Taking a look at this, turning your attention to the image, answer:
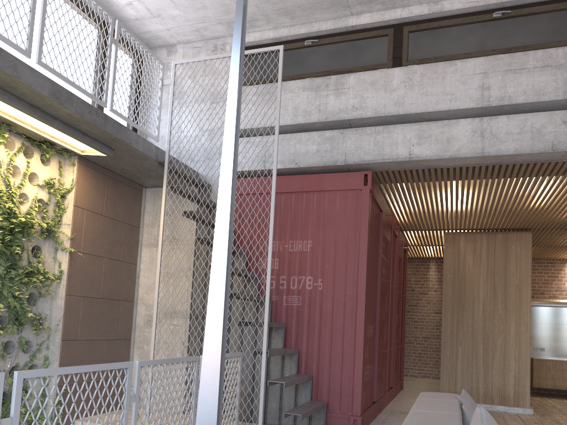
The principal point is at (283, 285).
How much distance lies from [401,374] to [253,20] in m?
7.06

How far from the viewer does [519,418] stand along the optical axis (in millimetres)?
7925

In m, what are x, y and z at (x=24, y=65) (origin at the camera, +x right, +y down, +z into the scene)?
(-2.04, -1.73, 3.81)

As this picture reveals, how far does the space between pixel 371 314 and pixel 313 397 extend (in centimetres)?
135

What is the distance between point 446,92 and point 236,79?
167 inches

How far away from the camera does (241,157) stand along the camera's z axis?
6.28 meters

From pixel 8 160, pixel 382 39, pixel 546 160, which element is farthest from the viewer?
pixel 382 39

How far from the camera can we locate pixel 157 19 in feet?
20.5

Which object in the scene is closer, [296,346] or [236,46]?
[236,46]

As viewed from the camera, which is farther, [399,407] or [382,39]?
[399,407]

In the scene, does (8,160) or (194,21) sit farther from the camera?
(194,21)

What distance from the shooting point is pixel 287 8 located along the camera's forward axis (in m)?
5.89

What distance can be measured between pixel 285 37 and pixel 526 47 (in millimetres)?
2862

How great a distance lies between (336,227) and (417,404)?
2.88 meters

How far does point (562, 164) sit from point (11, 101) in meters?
5.63

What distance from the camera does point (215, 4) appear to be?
19.3 feet

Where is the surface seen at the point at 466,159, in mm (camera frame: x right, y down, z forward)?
(2044, -1408, 5424)

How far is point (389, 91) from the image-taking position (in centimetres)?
571

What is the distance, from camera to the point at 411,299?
13056mm

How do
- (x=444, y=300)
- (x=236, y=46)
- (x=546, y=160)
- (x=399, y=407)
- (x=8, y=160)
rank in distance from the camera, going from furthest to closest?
(x=444, y=300)
(x=399, y=407)
(x=546, y=160)
(x=8, y=160)
(x=236, y=46)

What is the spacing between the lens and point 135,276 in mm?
6524

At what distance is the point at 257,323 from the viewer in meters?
5.05

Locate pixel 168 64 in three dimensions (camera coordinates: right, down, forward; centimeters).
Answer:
(-161, -310, 679)
